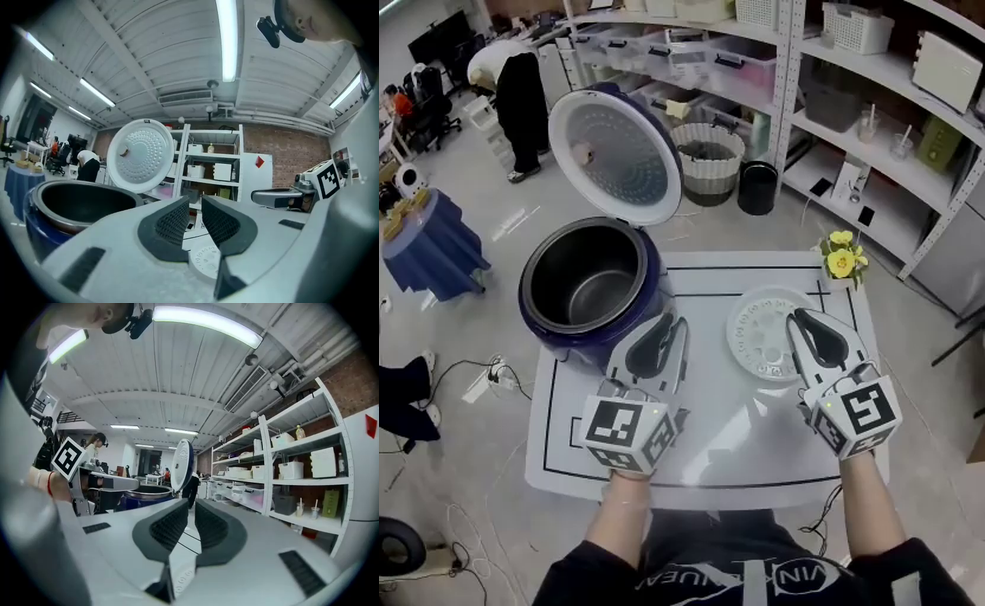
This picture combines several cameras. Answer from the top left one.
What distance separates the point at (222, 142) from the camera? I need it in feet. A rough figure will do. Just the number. 6
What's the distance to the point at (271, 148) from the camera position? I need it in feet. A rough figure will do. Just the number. 6
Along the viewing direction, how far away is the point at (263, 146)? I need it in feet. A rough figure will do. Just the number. 6
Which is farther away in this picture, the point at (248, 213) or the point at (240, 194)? point at (240, 194)
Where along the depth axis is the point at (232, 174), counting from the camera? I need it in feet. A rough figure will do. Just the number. 5
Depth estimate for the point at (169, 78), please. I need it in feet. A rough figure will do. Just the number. 5
